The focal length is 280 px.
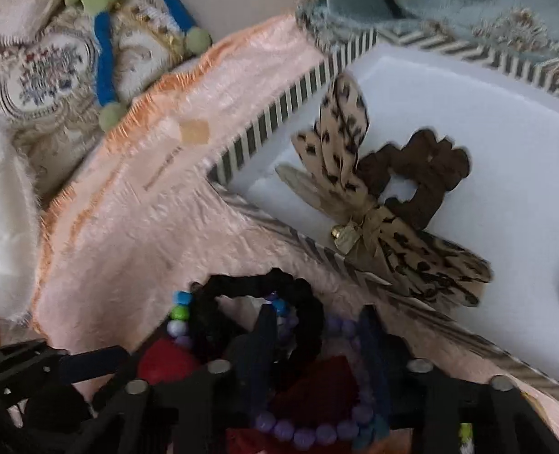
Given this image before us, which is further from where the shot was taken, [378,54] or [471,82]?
[378,54]

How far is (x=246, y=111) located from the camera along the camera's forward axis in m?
0.274

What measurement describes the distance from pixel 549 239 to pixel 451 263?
0.246 ft

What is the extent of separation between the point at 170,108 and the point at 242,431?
14.79 inches

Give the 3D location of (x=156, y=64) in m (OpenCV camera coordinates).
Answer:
(-0.290, -0.370, 0.518)

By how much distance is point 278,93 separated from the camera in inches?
10.57

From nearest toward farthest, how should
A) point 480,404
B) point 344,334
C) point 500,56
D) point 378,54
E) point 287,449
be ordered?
point 480,404 < point 287,449 < point 344,334 < point 500,56 < point 378,54

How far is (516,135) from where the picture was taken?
14.0 cm

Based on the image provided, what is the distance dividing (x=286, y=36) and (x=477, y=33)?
25.9 centimetres

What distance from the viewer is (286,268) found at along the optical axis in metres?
0.156

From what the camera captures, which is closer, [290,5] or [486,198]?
[486,198]

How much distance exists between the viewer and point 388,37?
0.216 meters

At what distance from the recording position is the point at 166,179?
264 millimetres

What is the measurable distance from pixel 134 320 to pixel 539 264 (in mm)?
253

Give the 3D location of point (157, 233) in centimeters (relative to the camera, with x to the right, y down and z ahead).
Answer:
(-8.5, 0.3, 18.1)

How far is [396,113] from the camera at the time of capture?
18.8 cm

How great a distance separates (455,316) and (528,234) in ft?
0.220

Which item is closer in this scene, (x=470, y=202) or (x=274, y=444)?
(x=274, y=444)

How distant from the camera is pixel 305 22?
11.67 inches

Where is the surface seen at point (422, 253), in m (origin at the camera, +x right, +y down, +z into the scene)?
(0.063, 0.011, 0.113)

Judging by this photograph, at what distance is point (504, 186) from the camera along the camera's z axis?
0.420 ft

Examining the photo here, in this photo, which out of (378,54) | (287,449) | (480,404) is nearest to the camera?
(480,404)

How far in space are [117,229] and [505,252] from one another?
0.256 meters
